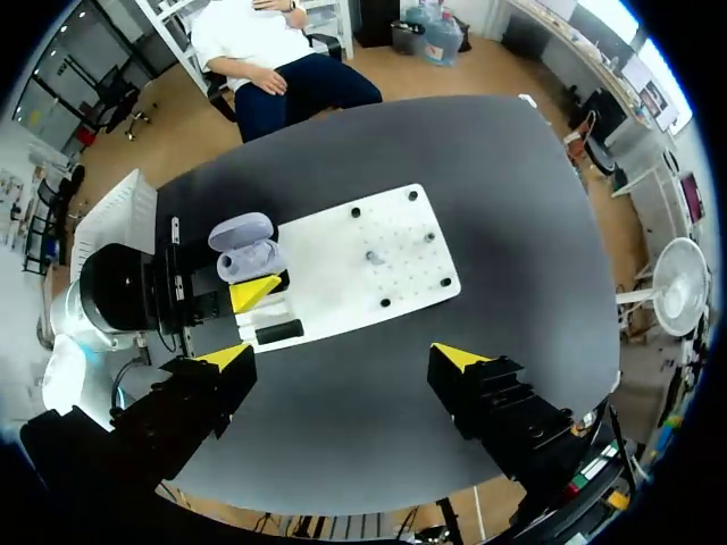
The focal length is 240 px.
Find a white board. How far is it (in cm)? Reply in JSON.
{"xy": [339, 288], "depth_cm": 29.7}
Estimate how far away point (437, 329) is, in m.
0.282
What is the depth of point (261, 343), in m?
0.270
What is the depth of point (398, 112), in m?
0.347
